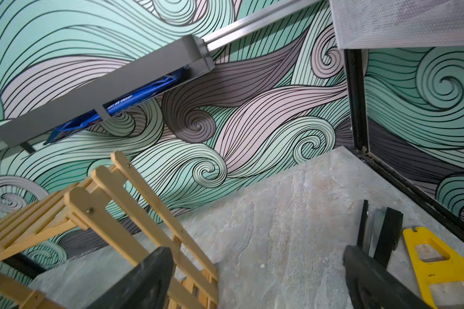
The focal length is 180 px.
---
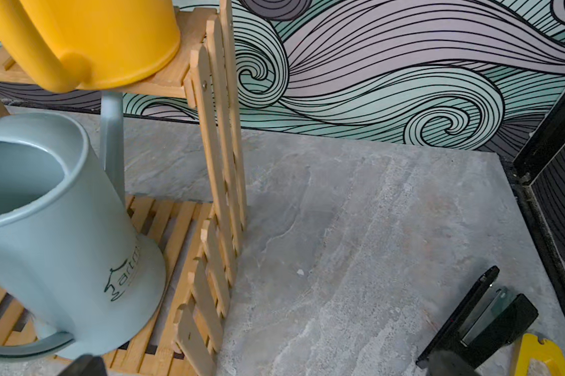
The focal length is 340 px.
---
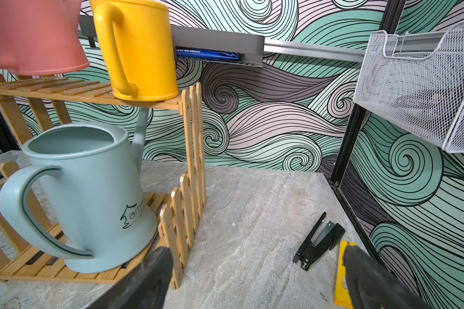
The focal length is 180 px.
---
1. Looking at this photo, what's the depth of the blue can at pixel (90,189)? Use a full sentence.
The camera sees the blue can at pixel (90,189) at a depth of 25.0 centimetres.
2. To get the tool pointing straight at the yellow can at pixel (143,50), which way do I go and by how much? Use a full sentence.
Before approaching the yellow can at pixel (143,50), the arm must first move 15.1 centimetres left and 9.5 centimetres up.
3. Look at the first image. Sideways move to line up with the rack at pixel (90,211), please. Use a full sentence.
The TCP must translate sideways to align with the rack at pixel (90,211), by 15.9 centimetres left.
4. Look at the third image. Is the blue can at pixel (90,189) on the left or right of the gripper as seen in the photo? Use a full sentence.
To bring the tool in line with the blue can at pixel (90,189), nudge it left.
